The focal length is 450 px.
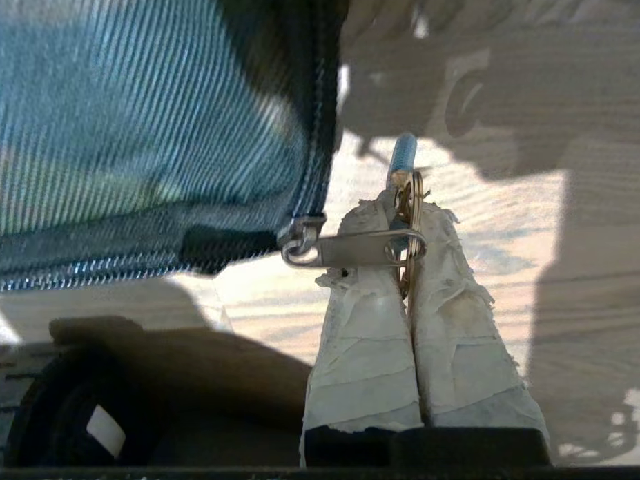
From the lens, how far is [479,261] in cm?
32.7

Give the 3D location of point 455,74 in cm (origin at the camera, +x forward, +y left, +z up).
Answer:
(24.4, -7.6, 9.3)

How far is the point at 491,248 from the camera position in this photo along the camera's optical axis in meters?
0.319

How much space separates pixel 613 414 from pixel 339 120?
43.8 centimetres

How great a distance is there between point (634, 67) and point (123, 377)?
0.462 metres

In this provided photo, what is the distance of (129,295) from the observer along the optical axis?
37.1 centimetres

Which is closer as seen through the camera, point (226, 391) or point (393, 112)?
point (393, 112)

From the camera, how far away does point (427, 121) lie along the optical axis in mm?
262

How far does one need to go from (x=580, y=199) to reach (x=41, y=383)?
40.6 cm

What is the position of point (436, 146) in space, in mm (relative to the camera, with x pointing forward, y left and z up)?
(272, -72, 58)

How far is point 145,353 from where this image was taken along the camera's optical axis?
1.370 ft

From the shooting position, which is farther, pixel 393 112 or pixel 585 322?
pixel 585 322

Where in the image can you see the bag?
[108, 115]

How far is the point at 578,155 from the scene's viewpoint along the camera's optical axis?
0.879 feet

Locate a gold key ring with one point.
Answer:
[410,199]

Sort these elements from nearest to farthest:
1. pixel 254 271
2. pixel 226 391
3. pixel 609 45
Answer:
pixel 609 45 < pixel 254 271 < pixel 226 391

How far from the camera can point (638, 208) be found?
0.947 ft

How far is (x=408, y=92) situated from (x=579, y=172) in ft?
0.414

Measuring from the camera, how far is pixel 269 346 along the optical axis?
404 millimetres
